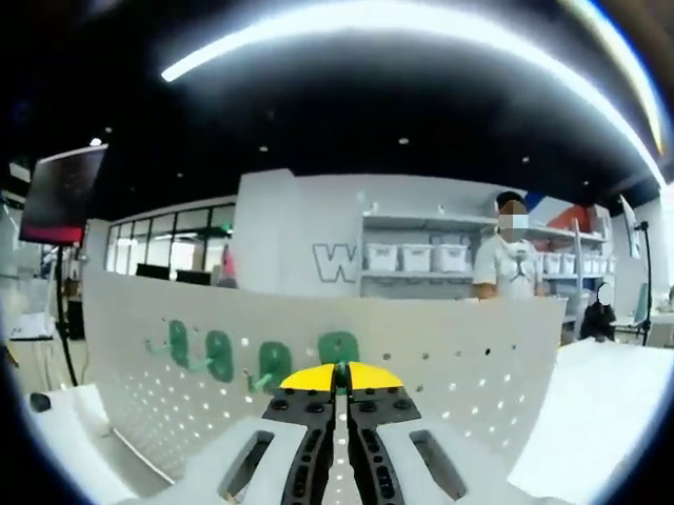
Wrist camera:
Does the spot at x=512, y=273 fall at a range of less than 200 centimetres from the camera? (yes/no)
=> Yes.
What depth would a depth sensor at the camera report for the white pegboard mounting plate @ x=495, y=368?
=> Roughly 13 centimetres.
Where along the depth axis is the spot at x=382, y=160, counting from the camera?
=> Roughly 256 centimetres.
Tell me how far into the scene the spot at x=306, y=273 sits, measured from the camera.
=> Roughly 275 centimetres.
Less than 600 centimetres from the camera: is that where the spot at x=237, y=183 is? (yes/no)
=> Yes.
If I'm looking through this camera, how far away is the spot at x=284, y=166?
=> Roughly 274 centimetres.
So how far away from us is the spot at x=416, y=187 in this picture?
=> Roughly 270 centimetres.
